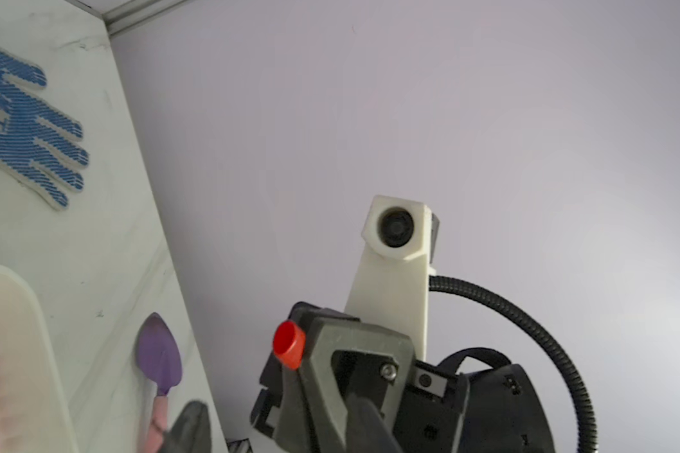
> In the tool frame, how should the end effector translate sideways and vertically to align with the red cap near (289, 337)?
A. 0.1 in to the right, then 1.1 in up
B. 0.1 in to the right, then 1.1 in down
B
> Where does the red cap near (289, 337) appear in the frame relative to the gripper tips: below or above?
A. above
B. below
A
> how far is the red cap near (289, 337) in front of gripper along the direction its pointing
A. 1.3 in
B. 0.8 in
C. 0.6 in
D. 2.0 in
D
